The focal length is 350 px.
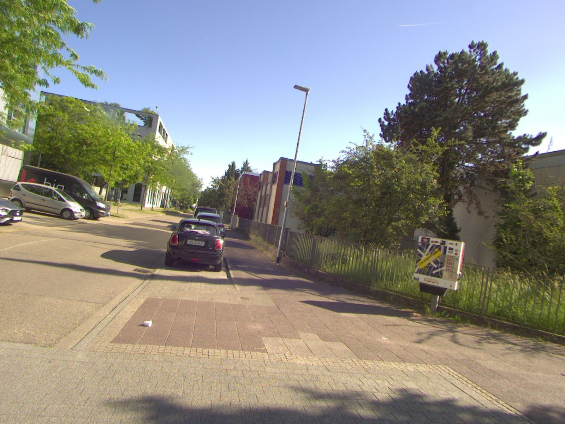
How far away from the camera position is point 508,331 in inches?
292

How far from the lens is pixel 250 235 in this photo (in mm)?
26163

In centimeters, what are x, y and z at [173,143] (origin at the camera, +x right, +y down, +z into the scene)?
(-2144, -1298, 6764)

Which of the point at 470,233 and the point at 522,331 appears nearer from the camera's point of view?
the point at 522,331

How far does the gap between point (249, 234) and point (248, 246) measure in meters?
6.13

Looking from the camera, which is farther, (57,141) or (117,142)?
(57,141)

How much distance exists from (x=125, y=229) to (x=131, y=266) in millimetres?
11303

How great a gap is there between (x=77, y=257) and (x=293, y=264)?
22.9ft

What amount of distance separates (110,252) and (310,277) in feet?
21.0

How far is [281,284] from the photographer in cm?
926

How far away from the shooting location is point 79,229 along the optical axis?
1549 cm

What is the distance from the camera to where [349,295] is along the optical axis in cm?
903

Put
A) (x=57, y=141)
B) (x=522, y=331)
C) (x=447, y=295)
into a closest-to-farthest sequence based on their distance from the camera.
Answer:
(x=522, y=331) → (x=447, y=295) → (x=57, y=141)

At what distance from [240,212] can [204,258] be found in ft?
160

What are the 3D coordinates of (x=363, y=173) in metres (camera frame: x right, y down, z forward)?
(3.00, -1.37, 13.18)

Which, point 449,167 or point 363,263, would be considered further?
point 449,167

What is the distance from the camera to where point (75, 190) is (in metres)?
22.3

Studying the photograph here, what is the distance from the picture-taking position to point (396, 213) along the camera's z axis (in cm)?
1574

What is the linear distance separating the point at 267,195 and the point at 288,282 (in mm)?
21835

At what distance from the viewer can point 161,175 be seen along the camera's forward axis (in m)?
45.0

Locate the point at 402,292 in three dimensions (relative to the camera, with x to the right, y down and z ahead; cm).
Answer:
(304, 198, 899)

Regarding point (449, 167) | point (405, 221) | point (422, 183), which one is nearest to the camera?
point (422, 183)

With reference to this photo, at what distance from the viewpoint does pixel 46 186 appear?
63.1 feet
